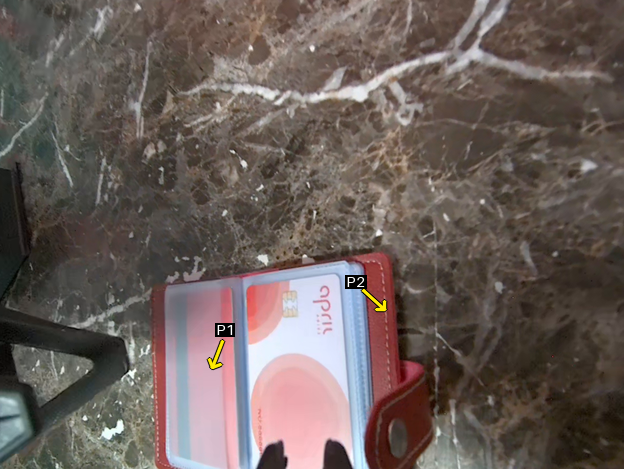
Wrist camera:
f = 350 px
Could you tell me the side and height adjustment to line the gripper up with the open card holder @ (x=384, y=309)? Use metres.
Slide 0.035 m right and 0.007 m up.
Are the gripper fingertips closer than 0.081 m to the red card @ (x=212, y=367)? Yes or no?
no
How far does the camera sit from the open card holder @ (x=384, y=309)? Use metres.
About 0.142 m from the camera.
